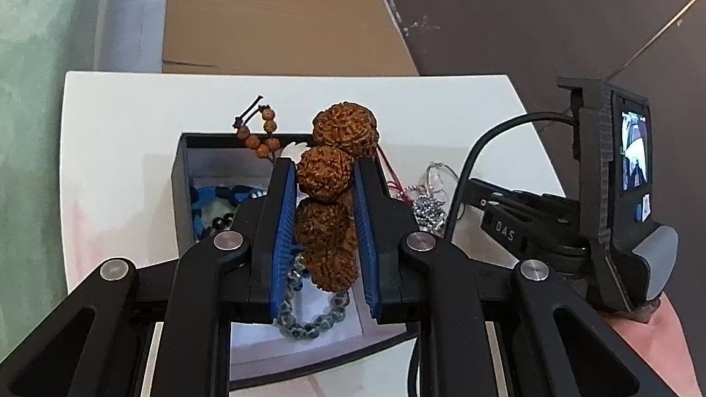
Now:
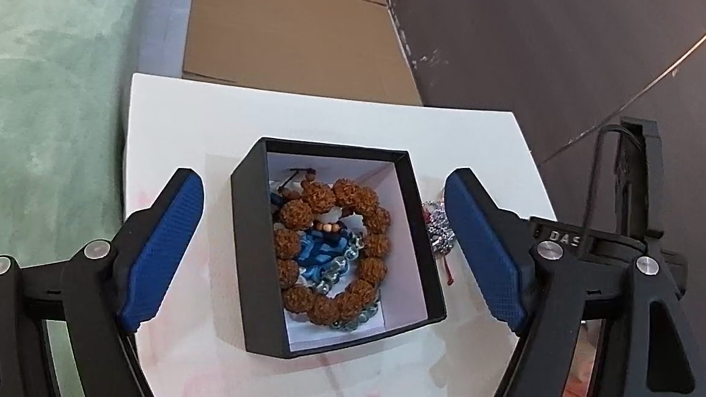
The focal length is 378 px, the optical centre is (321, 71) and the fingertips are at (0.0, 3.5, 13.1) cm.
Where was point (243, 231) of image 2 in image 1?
[181, 239]
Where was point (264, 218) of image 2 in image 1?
[188, 227]
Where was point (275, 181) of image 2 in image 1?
[211, 178]
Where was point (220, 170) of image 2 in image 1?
[159, 170]
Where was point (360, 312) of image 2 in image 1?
[330, 321]
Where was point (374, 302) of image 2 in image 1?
[341, 307]
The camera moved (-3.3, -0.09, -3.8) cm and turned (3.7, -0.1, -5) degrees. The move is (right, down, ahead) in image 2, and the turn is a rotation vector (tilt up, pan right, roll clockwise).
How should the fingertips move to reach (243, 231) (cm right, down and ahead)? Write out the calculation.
Same point in image 1: (181, 239)
Lens distortion: too large to triangulate
Depth: about 19.6 cm
Right of the camera: about -4.4 cm
Down from the camera: about 9.0 cm
From the fingertips = (right, down, depth) - fingertips = (-4.4, 9.0, 19.6) - (0.0, 3.5, 13.1) = (-4.4, 5.5, 6.5) cm
Between the fingers? no
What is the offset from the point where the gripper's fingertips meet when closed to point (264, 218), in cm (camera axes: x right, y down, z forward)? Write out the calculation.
Same point in image 1: (188, 227)
Lens distortion: too large to triangulate
Depth: about 17.3 cm
Right of the camera: about -2.8 cm
Down from the camera: about 7.2 cm
From the fingertips = (right, down, depth) - fingertips = (-2.8, 7.2, 17.3) - (0.0, 3.5, 13.1) = (-2.8, 3.7, 4.2) cm
Between the fingers? no
